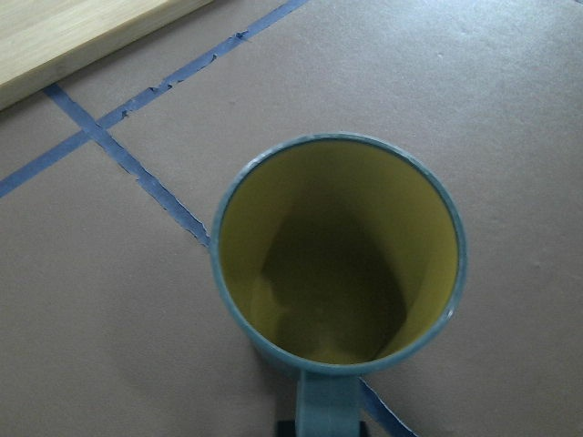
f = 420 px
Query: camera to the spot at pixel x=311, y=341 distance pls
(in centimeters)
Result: ~21.1 centimetres
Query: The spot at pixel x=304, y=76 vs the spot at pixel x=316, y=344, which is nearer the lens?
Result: the spot at pixel x=316, y=344
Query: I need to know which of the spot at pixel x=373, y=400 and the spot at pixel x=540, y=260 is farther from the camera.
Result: the spot at pixel x=540, y=260
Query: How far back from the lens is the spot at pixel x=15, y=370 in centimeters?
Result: ~20.1 centimetres
